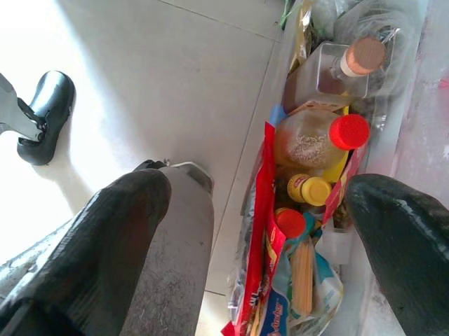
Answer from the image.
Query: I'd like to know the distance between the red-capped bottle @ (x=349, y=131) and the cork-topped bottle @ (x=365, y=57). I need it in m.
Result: 0.078 m.
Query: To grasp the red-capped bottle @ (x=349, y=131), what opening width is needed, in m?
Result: 0.077 m.
